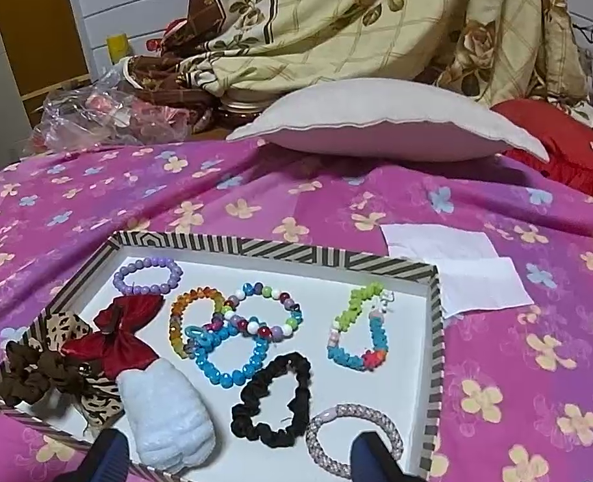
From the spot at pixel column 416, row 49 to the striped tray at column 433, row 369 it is 0.722 meters.
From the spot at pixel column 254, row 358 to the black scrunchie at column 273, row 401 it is 0.038 meters.
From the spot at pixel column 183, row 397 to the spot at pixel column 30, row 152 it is 0.999 meters.
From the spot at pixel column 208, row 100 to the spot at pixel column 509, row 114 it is 0.653 meters.
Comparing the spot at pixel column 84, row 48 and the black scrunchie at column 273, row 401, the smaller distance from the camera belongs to the black scrunchie at column 273, row 401.
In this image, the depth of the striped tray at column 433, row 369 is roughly 0.256 meters.
